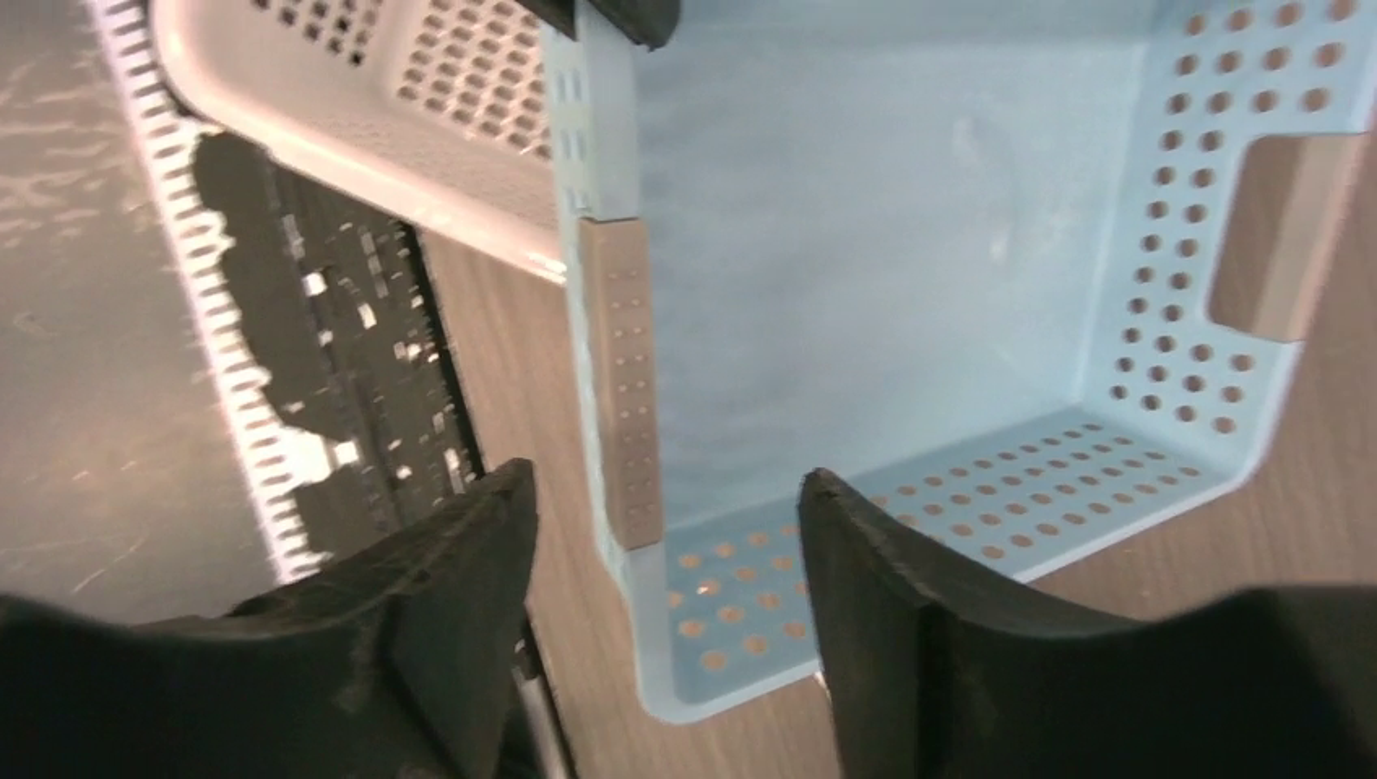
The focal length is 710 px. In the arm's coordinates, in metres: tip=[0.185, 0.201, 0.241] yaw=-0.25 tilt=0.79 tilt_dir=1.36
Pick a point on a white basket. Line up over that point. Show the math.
White basket: at (385, 93)
Spot straight below the gripper: (671, 467)
Offset right in the picture ≈ -0.158 m
Offset up in the picture ≈ 0.158 m
Picture right, in the arm's axes = (cos(yaw), sin(yaw)) = (cos(-0.25), sin(-0.25)) = (0.969, -0.247)
Picture up, in the arm's axes = (-sin(yaw), cos(yaw)) = (0.247, 0.969)
Move = offset right × picture right + offset up × picture up = -0.158 × (0.969, -0.247) + 0.158 × (0.247, 0.969) = (-0.114, 0.192) m
Target = tip + move = (0.185, 0.201) + (-0.114, 0.192) = (0.071, 0.393) m
Length of the move = √((-0.114)² + 0.192²) = 0.223 m
Lined up before moving (within 0.02 m)? 0.223 ≥ 0.02, so no
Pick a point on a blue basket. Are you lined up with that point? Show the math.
Blue basket: at (902, 187)
Spot straight below the gripper: (671, 467)
Offset right in the picture ≈ 0.082 m
Offset up in the picture ≈ 0.087 m
Picture right, in the arm's axes = (cos(yaw), sin(yaw)) = (cos(-0.25), sin(-0.25)) = (0.969, -0.247)
Picture up, in the arm's axes = (-sin(yaw), cos(yaw)) = (0.247, 0.969)
Move = offset right × picture right + offset up × picture up = 0.082 × (0.969, -0.247) + 0.087 × (0.247, 0.969) = (0.101, 0.064) m
Target = tip + move = (0.185, 0.201) + (0.101, 0.064) = (0.286, 0.265) m
Length of the move = √(0.101² + 0.064²) = 0.120 m
Lined up (within 0.02 m)? 0.120 ≥ 0.02, so no
